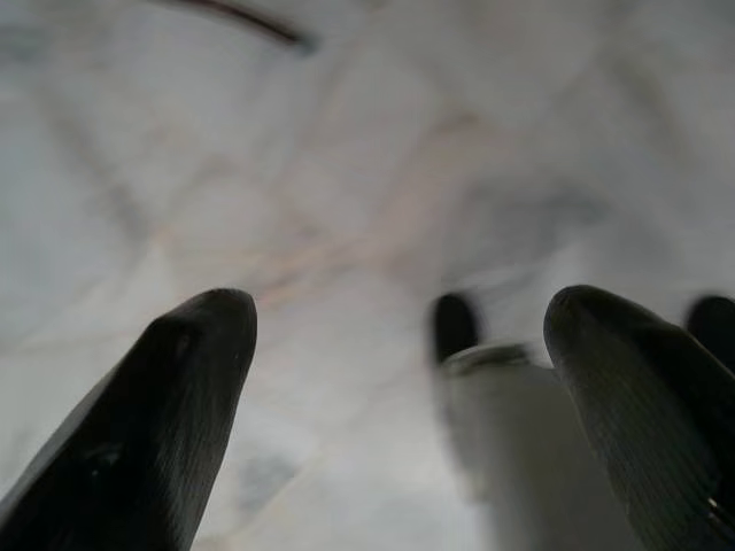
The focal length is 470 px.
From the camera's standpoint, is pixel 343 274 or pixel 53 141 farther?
pixel 53 141

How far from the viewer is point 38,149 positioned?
78.0 cm

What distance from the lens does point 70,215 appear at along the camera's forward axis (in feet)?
2.542

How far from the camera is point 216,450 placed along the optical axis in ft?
0.274

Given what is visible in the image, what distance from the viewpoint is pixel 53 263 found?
77.8 cm

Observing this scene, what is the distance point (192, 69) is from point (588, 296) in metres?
0.814

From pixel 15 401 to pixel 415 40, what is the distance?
0.886 metres

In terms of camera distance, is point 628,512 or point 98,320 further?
point 98,320

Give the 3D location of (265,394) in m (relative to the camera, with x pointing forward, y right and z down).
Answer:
(0.680, -0.156, 0.169)

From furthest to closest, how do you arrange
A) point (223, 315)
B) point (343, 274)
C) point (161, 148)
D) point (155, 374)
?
point (161, 148) > point (343, 274) > point (223, 315) > point (155, 374)

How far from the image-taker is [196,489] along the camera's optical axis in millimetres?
74

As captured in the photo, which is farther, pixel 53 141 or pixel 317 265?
pixel 53 141

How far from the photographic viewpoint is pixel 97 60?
30.12 inches

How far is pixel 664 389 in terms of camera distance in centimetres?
6.4

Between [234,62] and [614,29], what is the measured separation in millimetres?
588

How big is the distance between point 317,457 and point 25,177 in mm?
675

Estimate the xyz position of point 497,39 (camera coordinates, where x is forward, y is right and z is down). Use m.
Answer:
(0.706, 0.190, -0.364)

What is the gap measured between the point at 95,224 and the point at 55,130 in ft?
0.575

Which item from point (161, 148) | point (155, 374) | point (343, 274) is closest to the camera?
point (155, 374)

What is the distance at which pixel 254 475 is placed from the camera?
687 millimetres

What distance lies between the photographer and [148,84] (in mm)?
757

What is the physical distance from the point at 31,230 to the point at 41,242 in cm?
2.9

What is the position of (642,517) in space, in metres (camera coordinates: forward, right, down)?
(0.070, 0.041, 0.036)
